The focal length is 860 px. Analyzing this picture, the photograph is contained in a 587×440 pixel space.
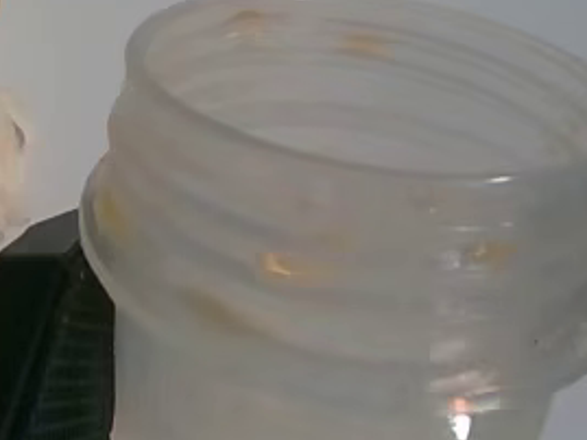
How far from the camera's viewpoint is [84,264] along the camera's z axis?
0.078 meters

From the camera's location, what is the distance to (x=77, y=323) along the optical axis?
0.072 metres

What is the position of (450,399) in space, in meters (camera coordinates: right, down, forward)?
(0.014, 0.016, 0.079)

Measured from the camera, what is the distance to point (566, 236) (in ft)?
0.264

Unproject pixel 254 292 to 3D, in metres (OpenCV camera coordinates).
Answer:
(-0.003, 0.006, 0.074)

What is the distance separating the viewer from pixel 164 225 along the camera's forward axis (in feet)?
0.251

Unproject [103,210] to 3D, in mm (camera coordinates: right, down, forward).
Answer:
(-18, -1, 79)

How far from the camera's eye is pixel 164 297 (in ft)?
0.249

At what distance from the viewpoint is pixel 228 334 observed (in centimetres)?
7.5

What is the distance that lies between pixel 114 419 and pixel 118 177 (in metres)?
0.025

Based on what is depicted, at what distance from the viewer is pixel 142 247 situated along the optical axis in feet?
0.252

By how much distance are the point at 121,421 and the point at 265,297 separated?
0.079 ft

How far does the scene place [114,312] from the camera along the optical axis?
0.080m

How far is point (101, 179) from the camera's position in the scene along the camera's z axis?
86 mm
